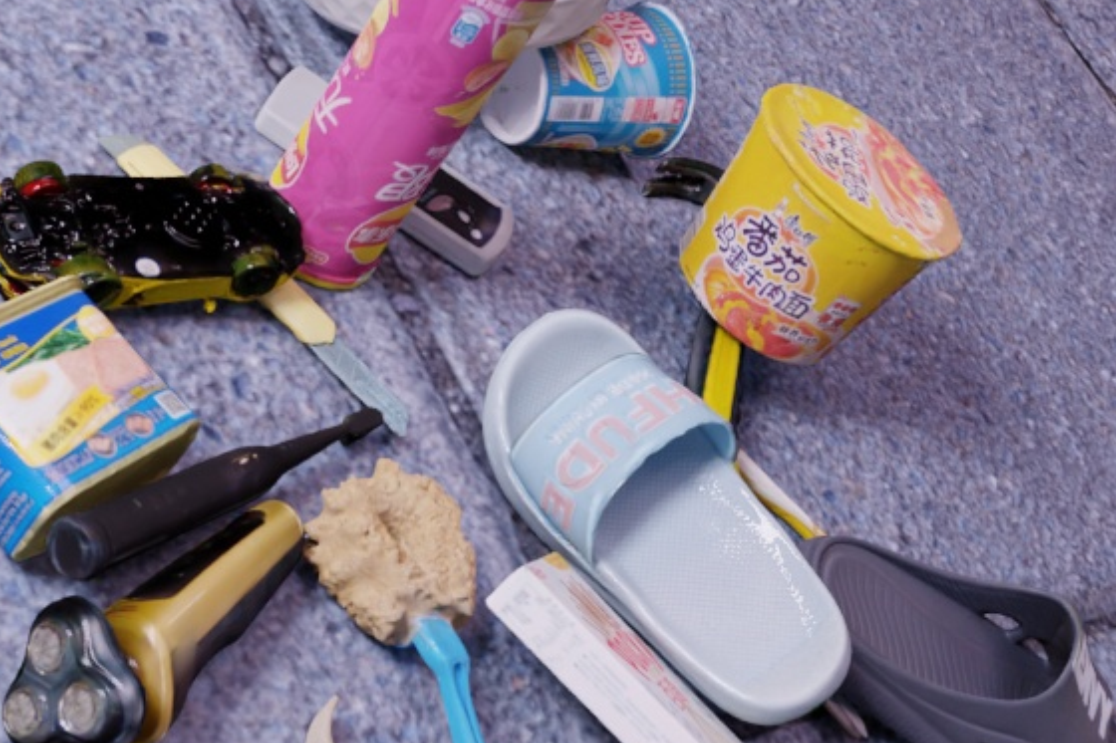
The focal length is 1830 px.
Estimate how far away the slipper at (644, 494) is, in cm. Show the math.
Edges: (502, 352), (840, 685)
Real size across the view ≈ 23.0 cm
Apparent size = √((840 - 502)² + (685 - 352)²) = 474 px
Depth = focal length · real size / apparent size = 1830 · 23.0 / 474 = 88.8 cm
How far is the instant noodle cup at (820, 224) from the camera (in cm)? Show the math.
Edges: (716, 323), (899, 140)
Real size across the view ≈ 14.9 cm
Apparent size = √((899 - 716)² + (323 - 140)²) = 259 px
Depth = focal length · real size / apparent size = 1830 · 14.9 / 259 = 105.3 cm
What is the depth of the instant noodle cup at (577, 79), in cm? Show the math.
Edges: (484, 104), (695, 104)
Real size across the view ≈ 12.9 cm
Apparent size = 695 - 484 = 211 px
Depth = focal length · real size / apparent size = 1830 · 12.9 / 211 = 111.9 cm
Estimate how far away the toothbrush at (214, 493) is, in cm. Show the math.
Edges: (47, 560), (384, 423)
Real size across the view ≈ 15.7 cm
Apparent size = √((384 - 47)² + (560 - 423)²) = 364 px
Depth = focal length · real size / apparent size = 1830 · 15.7 / 364 = 78.9 cm
